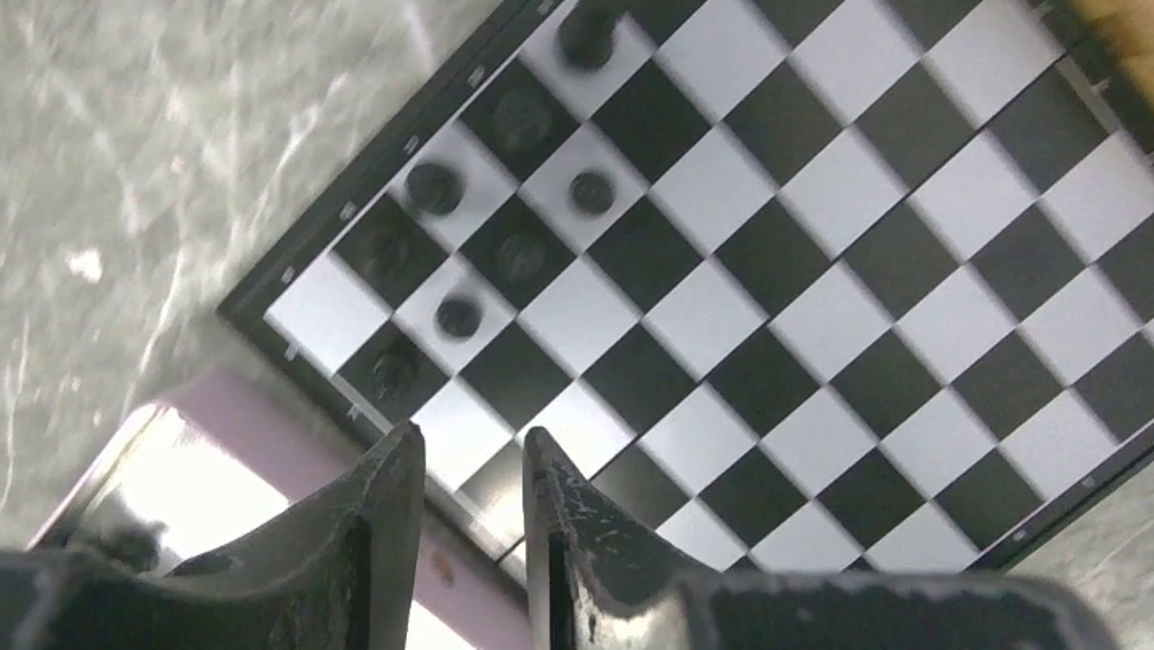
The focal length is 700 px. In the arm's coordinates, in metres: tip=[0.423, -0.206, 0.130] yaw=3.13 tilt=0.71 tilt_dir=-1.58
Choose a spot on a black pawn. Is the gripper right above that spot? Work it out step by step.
Black pawn: at (434, 185)
Going straight down, the gripper lands at: (488, 348)
Error right in the image: about -0.018 m
Error up in the image: about 0.057 m
Image right, in the arm's axes = (cos(yaw), sin(yaw)) = (cos(3.13), sin(3.13)) = (-1.000, 0.012)
Image up, in the arm's axes = (-sin(yaw), cos(yaw)) = (-0.012, -1.000)
Move = error right * image right + error up * image up = -0.018 * (-1.000, 0.012) + 0.057 * (-0.012, -1.000) = (0.017, -0.057) m
Target = tip + move = (0.423, -0.206) + (0.017, -0.057) = (0.440, -0.263) m
Length of the move = sqrt(0.017^2 + (-0.057)^2) = 0.059 m
Lined up (within 0.02 m)? 0.059 >= 0.02, so no
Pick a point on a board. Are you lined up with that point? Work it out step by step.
Board: at (799, 250)
Going straight down, the gripper lands at: (488, 348)
Error right in the image: about 0.110 m
Error up in the image: about 0.036 m
Image right, in the arm's axes = (cos(yaw), sin(yaw)) = (cos(3.13), sin(3.13)) = (-1.000, 0.012)
Image up, in the arm's axes = (-sin(yaw), cos(yaw)) = (-0.012, -1.000)
Move = error right * image right + error up * image up = 0.110 * (-1.000, 0.012) + 0.036 * (-0.012, -1.000) = (-0.110, -0.035) m
Target = tip + move = (0.423, -0.206) + (-0.110, -0.035) = (0.313, -0.241) m
Length of the move = sqrt((-0.110)^2 + (-0.035)^2) = 0.115 m
Lined up (within 0.02 m)? 0.115 >= 0.02, so no
